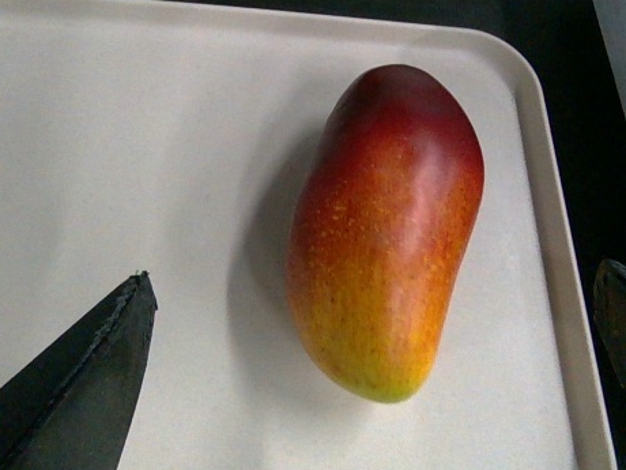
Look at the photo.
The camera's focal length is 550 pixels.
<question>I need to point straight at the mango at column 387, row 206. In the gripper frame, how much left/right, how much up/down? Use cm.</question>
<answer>Right by 1.2 cm; down by 3.0 cm</answer>
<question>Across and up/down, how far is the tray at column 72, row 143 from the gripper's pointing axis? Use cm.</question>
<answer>Left by 11.3 cm; down by 4.2 cm</answer>
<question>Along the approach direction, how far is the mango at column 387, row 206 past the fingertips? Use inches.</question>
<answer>2.5 in</answer>
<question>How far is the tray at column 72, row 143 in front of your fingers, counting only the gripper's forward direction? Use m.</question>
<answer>0.127 m</answer>
